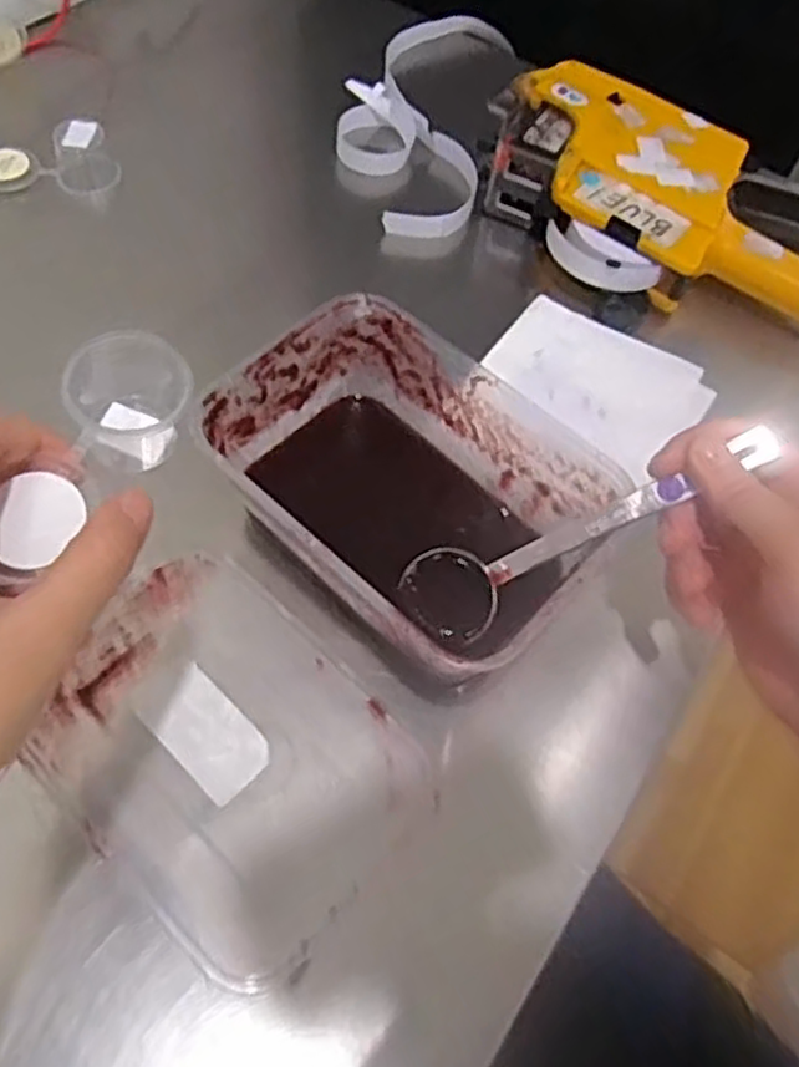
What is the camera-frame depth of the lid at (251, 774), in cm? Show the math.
Opposite edges: (97, 629), (358, 890)
Actual size parallel to the image plane ≈ 15.4 cm
Size in the image = √((358 - 97)² + (890 - 629)²) = 369 px
Focal length ≈ 880 px
Depth = focal length × actual size / size in the image = 880 × 15.4 / 369 = 36.7 cm
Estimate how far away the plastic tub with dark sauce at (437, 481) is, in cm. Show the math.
Opposite edges: (229, 371), (547, 610)
Actual size parallel to the image plane ≈ 18.2 cm
Size in the image = √((547 - 229)² + (610 - 371)²) = 398 px
Depth = focal length × actual size / size in the image = 880 × 18.2 / 398 = 40.2 cm
